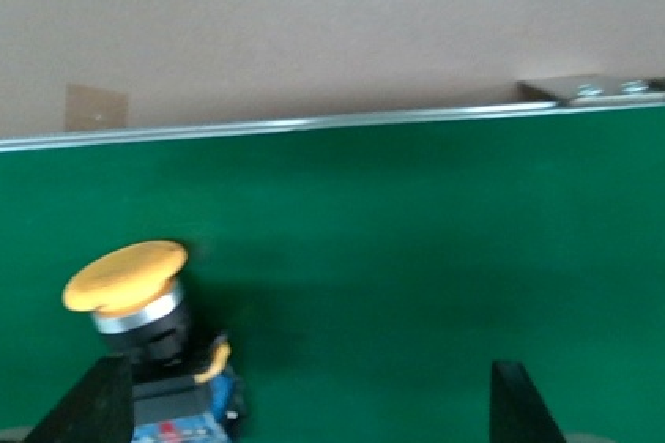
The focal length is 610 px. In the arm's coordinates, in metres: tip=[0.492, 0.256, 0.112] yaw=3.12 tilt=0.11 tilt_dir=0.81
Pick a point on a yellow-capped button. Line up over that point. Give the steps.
Yellow-capped button: at (148, 341)
Where the gripper would land: (335, 295)
Gap right in the image ≈ -0.056 m
Gap up in the image ≈ -0.004 m
Image right, in the arm's axes = (cos(yaw), sin(yaw)) = (cos(3.12), sin(3.12)) = (-1.000, 0.022)
Image up, in the arm's axes = (-sin(yaw), cos(yaw)) = (-0.022, -1.000)
Move = gap right × image right + gap up × image up = -0.056 × (-1.000, 0.022) + (-0.004) × (-0.022, -1.000) = (0.056, 0.003) m
Goal = tip + move = (0.492, 0.256) + (0.056, 0.003) = (0.548, 0.259) m
Length of the move = √(0.056² + 0.003²) = 0.056 m
Lined up before moving (within 0.02 m)? 0.056 ≥ 0.02, so no
